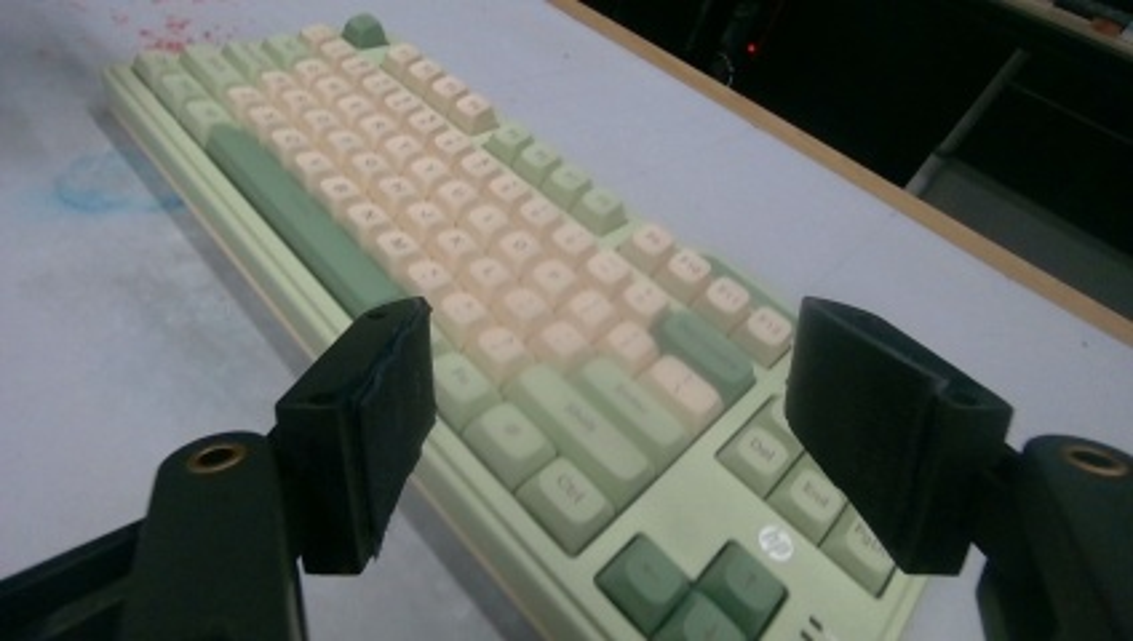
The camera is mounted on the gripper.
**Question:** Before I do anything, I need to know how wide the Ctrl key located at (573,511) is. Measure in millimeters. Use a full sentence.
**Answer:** A gripper closing on the Ctrl key located at (573,511) needs an opening of about 22 mm.

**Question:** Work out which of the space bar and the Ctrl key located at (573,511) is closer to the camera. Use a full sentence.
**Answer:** From the camera's viewpoint, the closer of the space bar and the Ctrl key located at (573,511) is the Ctrl key.

